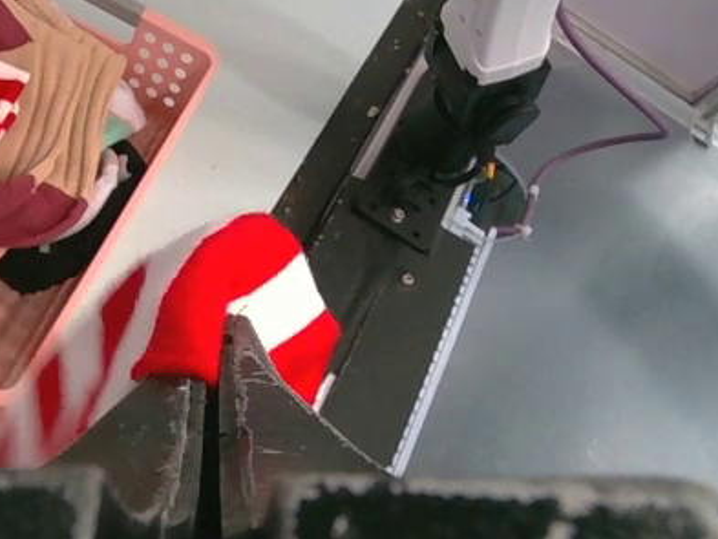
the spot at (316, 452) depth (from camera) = 8.5 centimeters.
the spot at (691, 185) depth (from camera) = 84.6 centimeters.
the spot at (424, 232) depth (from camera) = 64.4 centimeters.
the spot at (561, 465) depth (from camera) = 61.3 centimeters.
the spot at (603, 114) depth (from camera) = 84.0 centimeters.
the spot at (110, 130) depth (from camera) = 49.7 centimeters.
